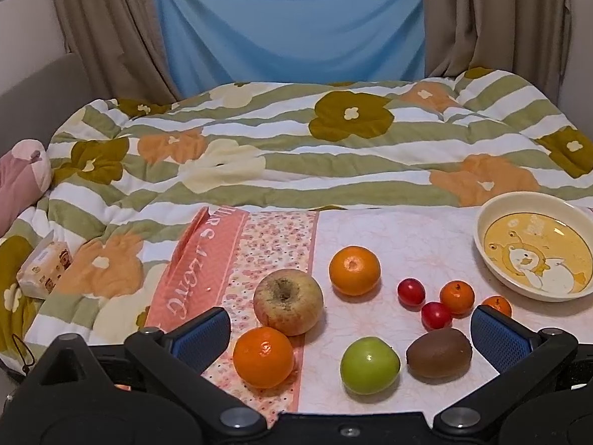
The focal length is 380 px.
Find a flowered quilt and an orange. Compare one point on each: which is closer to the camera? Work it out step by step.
Flowered quilt: pixel (135, 169), depth ≈ 97.9 cm
Orange: pixel (355, 267), depth ≈ 41.9 cm
Compare the depths: 41.9 < 97.9
Closer to the camera: orange
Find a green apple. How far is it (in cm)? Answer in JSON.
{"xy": [369, 364], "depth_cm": 32.2}
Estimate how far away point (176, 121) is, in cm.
124.7
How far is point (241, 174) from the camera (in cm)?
95.7
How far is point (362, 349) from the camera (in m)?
0.331
